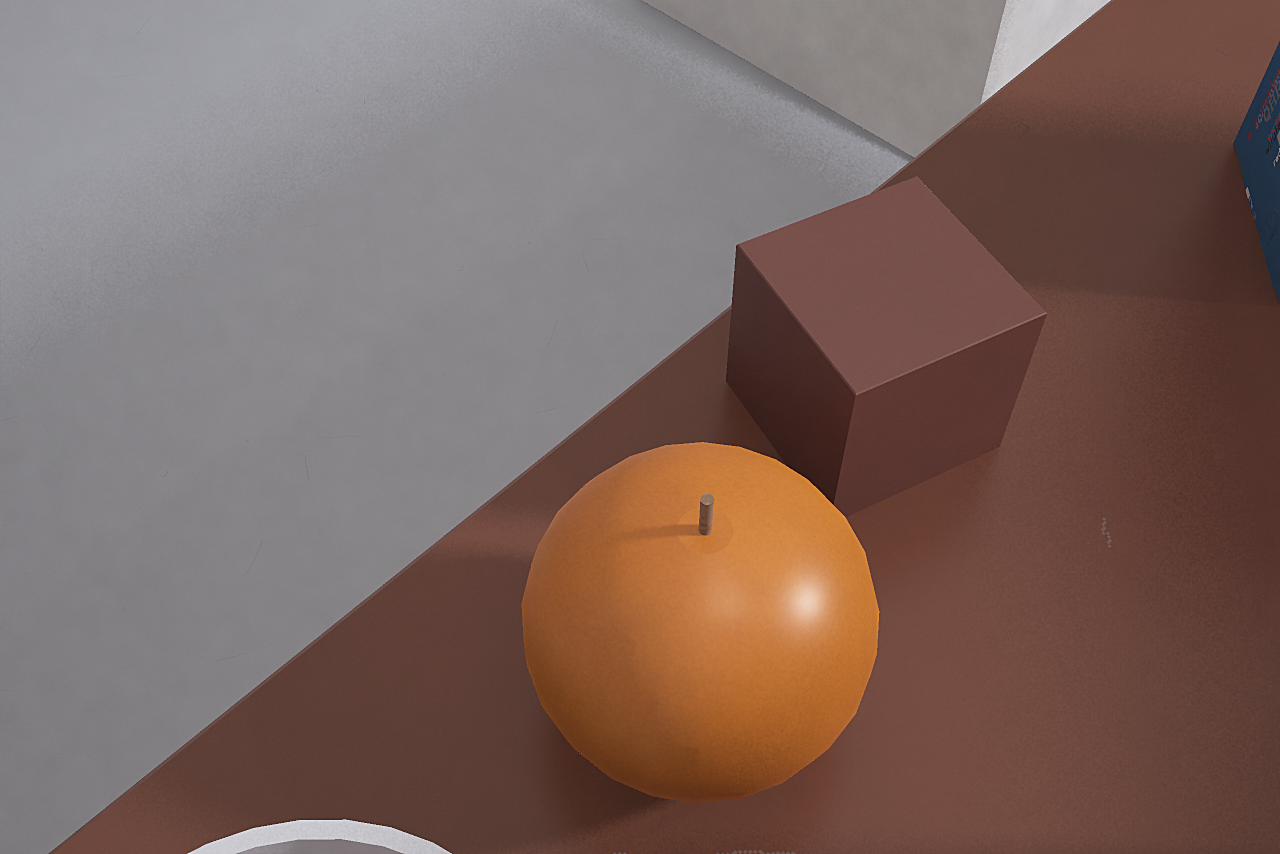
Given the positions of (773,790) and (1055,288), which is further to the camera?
(1055,288)

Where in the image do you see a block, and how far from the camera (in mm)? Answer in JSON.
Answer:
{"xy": [878, 344], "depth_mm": 297}

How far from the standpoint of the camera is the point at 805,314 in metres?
0.303

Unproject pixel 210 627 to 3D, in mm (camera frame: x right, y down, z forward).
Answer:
(-362, 169, 1127)

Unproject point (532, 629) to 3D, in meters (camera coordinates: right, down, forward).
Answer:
(-0.021, 0.040, 0.261)

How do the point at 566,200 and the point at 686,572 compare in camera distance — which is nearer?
the point at 686,572

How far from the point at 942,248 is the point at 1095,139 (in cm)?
13.2

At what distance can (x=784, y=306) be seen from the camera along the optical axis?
1.001 feet

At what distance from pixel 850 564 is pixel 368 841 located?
0.106 meters

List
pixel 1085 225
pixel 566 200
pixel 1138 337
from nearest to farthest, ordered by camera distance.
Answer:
1. pixel 1138 337
2. pixel 1085 225
3. pixel 566 200

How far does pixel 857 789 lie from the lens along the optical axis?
28.9cm

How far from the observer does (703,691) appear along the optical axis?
0.241 m

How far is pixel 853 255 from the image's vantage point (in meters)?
0.314

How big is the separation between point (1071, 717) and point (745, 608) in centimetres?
10.1

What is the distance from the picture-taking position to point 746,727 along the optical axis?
0.800 ft

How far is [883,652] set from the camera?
1.013 feet

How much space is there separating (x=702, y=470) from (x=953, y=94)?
3.992 feet

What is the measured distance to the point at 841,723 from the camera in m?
0.260
